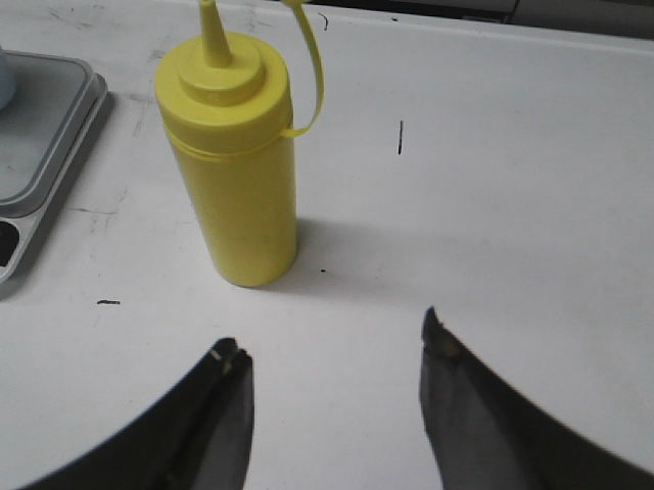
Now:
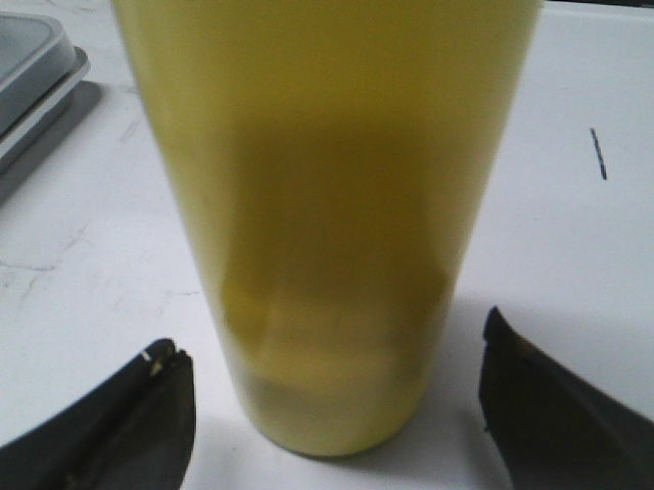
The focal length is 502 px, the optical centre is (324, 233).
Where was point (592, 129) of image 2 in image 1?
[401, 121]
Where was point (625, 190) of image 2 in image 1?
[407, 160]
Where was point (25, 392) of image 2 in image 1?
[119, 269]
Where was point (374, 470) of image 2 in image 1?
[271, 291]
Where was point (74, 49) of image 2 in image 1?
[97, 77]
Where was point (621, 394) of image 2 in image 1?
[375, 259]
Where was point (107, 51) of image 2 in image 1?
[109, 64]
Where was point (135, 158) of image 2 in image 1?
[144, 146]
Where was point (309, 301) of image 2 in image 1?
[236, 231]
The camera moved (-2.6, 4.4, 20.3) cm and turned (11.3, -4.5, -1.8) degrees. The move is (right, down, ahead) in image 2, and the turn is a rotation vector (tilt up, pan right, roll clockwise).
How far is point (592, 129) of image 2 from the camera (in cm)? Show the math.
In image 1: (401, 121)
Lens distortion: small
Corrected for the turn = (401, 121) rotated by (-11.3, 4.5, 1.8) degrees = (442, 224)
Parallax in x = 442 - 592 = -150 px
Pixels from centre = 442 - 324 = 118 px
Depth = (focal length × move right - pixels from centre × move ahead) / parallax = (502 × (-2.6) - 118 × 20.3) / (-150) = (-1305.2 - 2395.4) / (-150) = -3700.6 / (-150) = 24.7 cm
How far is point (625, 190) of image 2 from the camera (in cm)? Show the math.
In image 1: (407, 160)
Lens distortion: small
Corrected for the turn = (407, 160) rotated by (-11.3, 4.5, 1.8) degrees = (448, 262)
Parallax in x = 448 - 625 = -177 px
Pixels from centre = 448 - 324 = 124 px
Depth = (focal length × move right - pixels from centre × move ahead) / parallax = (502 × (-2.6) - 124 × 20.3) / (-177) = (-1305.2 - 2517.2) / (-177) = -3822.4 / (-177) = 21.6 cm
